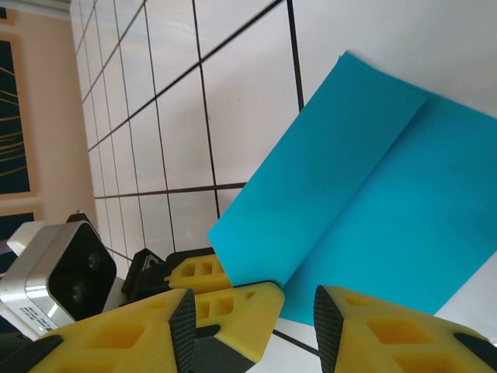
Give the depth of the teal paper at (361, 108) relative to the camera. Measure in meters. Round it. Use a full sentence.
As far as I can tell, the teal paper at (361, 108) is 0.13 metres from the camera.
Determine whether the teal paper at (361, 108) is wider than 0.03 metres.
yes
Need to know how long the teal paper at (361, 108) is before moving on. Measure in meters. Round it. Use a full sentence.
The estimated length of the teal paper at (361, 108) is 0.12 metres.
